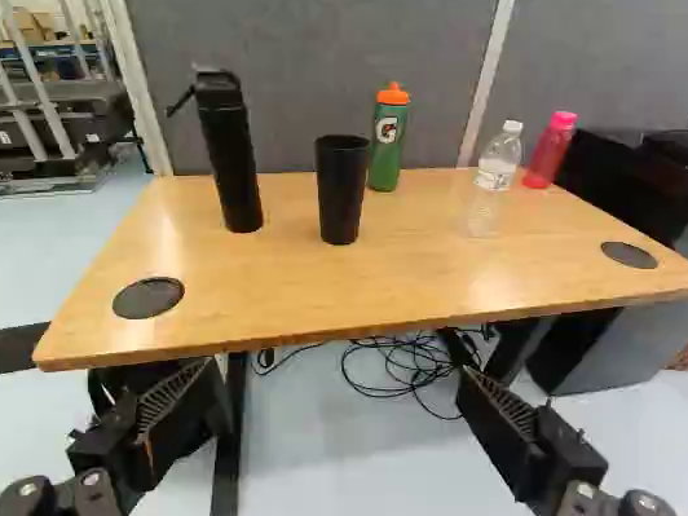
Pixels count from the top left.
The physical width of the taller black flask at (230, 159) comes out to 6.9 centimetres.
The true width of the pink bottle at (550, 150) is 7.3 centimetres.
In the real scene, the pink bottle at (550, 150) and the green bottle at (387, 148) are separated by 41.4 centimetres, point to point.
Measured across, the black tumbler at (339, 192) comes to 7.5 centimetres.
